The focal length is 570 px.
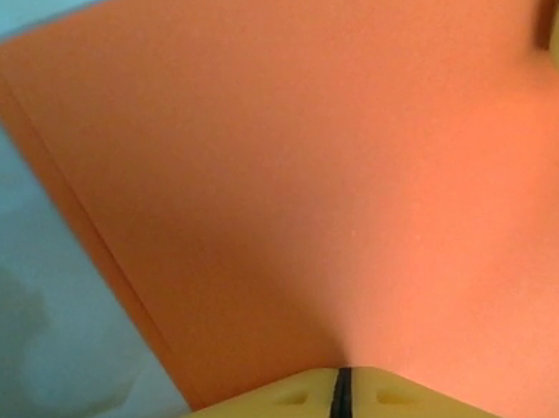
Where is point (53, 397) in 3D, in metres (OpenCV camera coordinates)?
(-0.027, 0.023, 0.071)

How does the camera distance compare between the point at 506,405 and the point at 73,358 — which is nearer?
the point at 73,358

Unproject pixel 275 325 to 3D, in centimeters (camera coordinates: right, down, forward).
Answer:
(0.0, 1.7, 8.5)

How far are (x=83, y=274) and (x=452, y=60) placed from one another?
0.062 meters

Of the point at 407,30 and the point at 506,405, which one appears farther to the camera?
the point at 506,405

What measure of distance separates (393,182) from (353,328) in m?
0.025

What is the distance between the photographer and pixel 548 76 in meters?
0.099

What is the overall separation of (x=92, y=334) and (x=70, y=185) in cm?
1.9

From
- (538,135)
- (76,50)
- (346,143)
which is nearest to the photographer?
(76,50)

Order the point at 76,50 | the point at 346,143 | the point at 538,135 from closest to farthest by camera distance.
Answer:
the point at 76,50
the point at 346,143
the point at 538,135

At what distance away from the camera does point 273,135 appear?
0.076 meters

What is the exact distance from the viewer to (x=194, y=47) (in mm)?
67

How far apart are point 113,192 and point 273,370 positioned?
0.122 feet

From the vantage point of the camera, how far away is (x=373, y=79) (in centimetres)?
8.1

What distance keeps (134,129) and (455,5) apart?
5.2 cm

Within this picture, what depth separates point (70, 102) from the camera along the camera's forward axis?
0.063 m

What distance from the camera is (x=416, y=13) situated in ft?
0.267

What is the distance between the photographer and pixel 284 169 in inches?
3.07

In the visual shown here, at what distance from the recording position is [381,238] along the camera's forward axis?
9.0 centimetres

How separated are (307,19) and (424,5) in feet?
0.068

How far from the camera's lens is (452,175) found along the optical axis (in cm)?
9.4

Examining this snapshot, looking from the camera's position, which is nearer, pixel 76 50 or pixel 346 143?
pixel 76 50

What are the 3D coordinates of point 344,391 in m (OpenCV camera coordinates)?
(0.010, 0.027, 0.082)
